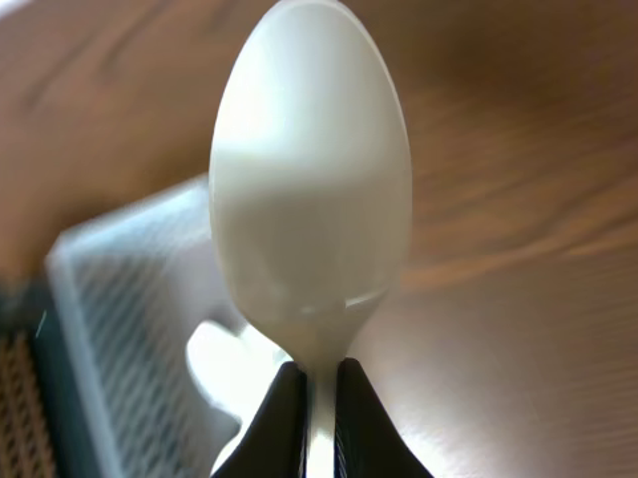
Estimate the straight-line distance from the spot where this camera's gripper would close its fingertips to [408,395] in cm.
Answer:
22.8

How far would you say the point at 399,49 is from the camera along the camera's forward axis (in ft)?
1.003

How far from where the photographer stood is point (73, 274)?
0.271 meters

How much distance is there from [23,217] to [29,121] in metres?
0.088

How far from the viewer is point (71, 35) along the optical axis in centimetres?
37.7

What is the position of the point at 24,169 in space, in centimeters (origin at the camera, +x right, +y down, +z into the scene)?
(-27.1, -6.4, 38.8)

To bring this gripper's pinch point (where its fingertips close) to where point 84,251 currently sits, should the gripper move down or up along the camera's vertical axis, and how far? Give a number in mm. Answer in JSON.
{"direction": "up", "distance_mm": 26}

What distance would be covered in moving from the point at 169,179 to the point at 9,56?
0.213 m

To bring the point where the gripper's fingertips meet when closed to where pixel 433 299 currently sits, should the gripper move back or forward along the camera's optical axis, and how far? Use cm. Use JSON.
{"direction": "forward", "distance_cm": 20.2}

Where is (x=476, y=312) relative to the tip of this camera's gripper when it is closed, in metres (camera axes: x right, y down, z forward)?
(0.107, 0.015, 0.195)

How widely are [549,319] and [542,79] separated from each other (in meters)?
0.157

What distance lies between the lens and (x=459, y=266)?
0.293 meters

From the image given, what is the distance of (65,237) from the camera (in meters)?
0.374

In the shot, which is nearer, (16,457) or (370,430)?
(370,430)

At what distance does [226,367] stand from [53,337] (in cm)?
16.8

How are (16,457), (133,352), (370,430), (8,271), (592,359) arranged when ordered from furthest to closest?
(8,271)
(16,457)
(133,352)
(592,359)
(370,430)

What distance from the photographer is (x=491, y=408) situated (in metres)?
0.287

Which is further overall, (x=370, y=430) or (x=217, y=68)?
(x=217, y=68)

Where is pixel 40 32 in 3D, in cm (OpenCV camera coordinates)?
(-25.5, -19.0, 38.6)

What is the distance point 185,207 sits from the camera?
0.261 m

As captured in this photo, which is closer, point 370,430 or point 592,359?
point 370,430

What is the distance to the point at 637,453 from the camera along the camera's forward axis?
0.266 meters

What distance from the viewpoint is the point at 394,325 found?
0.304 metres

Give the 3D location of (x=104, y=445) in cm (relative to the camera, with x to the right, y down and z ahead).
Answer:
(-12.9, 12.4, 25.5)

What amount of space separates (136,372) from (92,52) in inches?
10.89

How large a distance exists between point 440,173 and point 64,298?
0.848ft

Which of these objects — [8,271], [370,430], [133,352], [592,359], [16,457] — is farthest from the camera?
[8,271]
